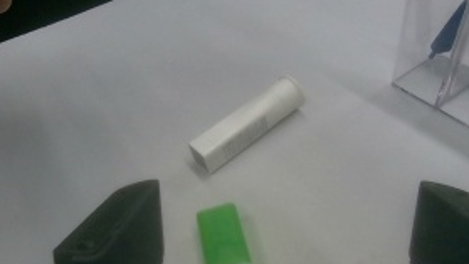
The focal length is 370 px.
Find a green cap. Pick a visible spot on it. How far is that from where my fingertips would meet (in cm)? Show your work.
Where the fingertips would meet: at (282, 198), depth ≈ 11.2 cm
Green cap: at (226, 249), depth ≈ 19.3 cm
Ahead = object depth - fingertip depth = 19.3 - 11.2 = 8.1 cm
Right of the fingertips ≈ -2.3 cm
Down from the fingertips ≈ 3.2 cm
Total distance = √(ahead² + right² + down²) = √(8.1² + (-2.3)² + 3.2²) = 9.0 cm
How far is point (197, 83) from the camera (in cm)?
31.7
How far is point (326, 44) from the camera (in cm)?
33.1
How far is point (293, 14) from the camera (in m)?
0.372
